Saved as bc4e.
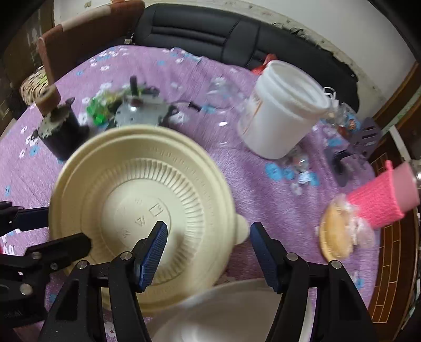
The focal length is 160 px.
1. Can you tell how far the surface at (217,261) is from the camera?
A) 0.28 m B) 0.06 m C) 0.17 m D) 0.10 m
D)
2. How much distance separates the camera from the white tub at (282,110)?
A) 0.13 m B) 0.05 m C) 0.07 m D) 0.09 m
A)
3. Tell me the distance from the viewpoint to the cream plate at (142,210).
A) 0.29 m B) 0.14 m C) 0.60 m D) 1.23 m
B)
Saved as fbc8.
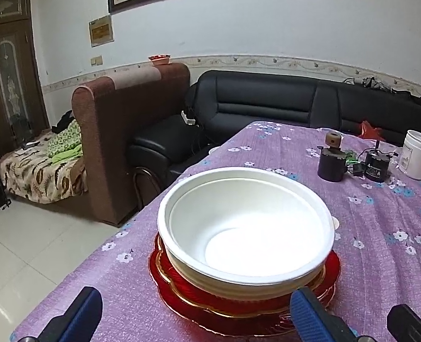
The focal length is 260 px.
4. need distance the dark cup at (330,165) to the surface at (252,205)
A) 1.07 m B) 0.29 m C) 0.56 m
B)
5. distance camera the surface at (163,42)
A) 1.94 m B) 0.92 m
A)
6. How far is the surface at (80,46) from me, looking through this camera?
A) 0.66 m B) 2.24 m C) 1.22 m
B)
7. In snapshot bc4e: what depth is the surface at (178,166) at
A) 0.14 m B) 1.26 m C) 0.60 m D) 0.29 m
A)
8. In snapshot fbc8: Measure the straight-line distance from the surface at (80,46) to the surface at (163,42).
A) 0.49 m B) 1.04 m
B)
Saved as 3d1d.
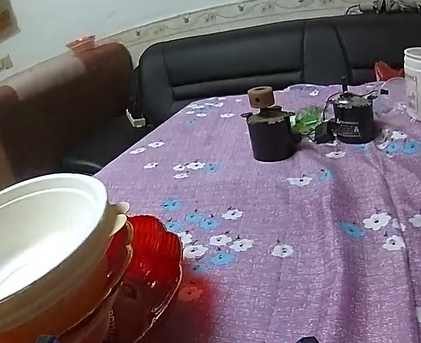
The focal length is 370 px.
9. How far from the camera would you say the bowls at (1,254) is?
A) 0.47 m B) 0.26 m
B)
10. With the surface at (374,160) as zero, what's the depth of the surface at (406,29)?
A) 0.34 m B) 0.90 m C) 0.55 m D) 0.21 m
B)
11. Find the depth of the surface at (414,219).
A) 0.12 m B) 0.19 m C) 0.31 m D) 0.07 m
C)
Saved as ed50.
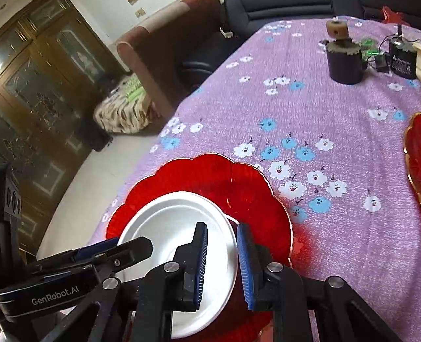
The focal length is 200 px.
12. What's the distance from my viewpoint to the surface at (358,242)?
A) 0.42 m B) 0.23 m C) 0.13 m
C)
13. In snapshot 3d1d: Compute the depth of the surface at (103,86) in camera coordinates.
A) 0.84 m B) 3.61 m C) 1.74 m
C)
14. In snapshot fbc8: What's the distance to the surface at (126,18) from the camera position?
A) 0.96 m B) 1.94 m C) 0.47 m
B)
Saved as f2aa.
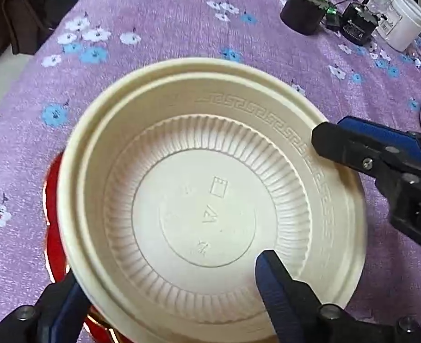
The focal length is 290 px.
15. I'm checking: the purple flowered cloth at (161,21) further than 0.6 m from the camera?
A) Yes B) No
B)
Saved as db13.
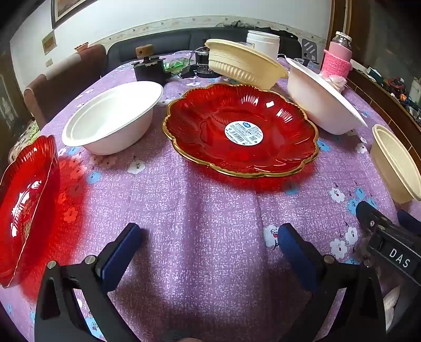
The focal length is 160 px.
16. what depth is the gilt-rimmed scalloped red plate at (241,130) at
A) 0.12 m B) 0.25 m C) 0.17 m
C)
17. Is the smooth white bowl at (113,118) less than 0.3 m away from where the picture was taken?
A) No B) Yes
B)
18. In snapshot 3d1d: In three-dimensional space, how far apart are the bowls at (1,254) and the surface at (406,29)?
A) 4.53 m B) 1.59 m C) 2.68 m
B)
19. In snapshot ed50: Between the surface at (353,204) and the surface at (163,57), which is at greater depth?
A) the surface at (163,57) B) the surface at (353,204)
A)
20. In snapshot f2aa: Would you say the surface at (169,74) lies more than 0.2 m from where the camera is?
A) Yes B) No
B)
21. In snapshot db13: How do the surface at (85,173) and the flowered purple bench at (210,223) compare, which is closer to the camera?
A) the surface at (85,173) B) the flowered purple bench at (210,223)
B)
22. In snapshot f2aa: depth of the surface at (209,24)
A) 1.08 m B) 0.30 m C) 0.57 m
B)
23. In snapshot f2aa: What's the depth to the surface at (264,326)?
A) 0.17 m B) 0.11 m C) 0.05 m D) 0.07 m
B)
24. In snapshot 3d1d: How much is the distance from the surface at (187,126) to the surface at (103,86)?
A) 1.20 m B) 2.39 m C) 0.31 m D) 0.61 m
A)
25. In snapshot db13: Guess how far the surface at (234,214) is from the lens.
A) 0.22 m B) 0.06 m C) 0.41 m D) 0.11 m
D)
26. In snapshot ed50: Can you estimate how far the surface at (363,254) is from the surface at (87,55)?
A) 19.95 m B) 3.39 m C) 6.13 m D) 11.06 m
B)
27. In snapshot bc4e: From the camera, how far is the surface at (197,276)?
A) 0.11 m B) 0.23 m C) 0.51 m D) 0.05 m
A)
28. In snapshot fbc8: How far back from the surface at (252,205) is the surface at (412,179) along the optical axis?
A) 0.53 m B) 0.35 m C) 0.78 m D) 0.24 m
D)
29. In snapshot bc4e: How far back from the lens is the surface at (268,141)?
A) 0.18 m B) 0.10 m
A)
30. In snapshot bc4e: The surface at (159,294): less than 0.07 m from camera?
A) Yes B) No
B)
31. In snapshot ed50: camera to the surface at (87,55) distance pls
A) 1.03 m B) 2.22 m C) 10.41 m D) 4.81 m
B)
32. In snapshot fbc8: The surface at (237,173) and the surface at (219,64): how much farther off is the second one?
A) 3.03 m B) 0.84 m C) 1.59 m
C)
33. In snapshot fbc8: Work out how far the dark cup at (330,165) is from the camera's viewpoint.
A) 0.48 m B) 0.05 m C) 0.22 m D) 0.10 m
A)
